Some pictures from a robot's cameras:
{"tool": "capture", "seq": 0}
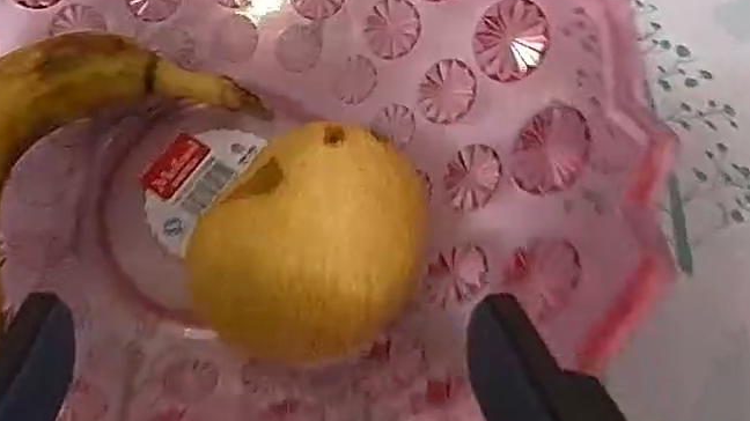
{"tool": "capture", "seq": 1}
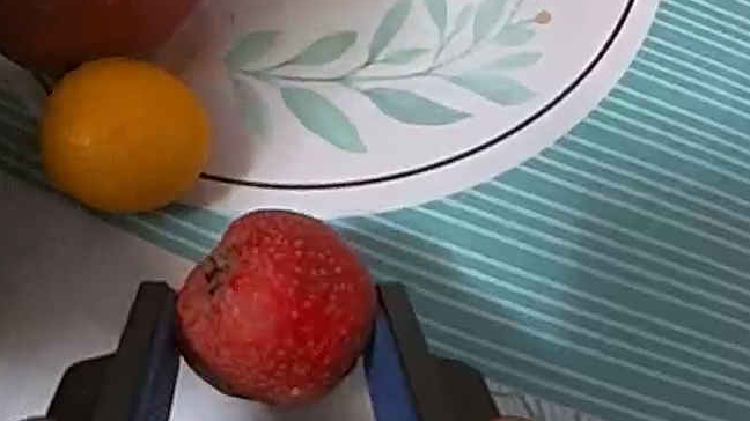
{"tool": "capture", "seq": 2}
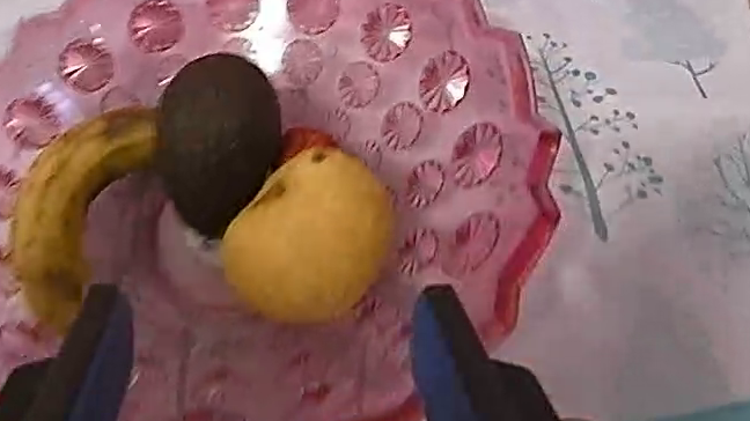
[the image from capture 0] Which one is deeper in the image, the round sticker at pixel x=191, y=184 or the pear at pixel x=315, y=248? the round sticker
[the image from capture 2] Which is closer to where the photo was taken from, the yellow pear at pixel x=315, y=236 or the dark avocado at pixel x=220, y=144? the yellow pear
